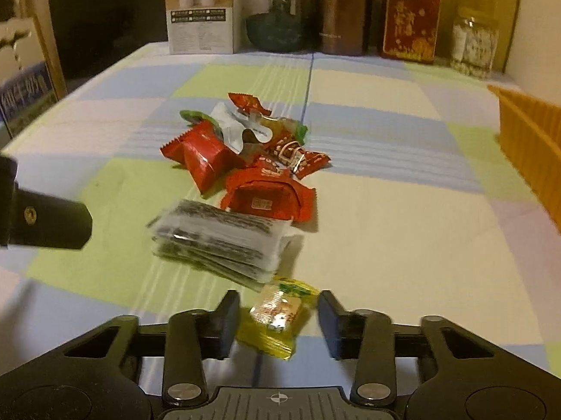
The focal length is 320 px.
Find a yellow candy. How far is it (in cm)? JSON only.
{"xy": [277, 317], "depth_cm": 15.4}
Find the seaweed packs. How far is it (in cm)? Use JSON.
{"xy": [220, 243], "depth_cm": 18.3}
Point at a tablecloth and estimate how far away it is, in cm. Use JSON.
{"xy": [387, 233], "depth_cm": 21.2}
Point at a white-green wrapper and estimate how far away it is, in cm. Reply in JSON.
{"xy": [236, 126], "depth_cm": 27.8}
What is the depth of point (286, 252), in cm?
20.1
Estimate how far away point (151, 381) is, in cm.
12.9
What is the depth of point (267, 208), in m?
0.218
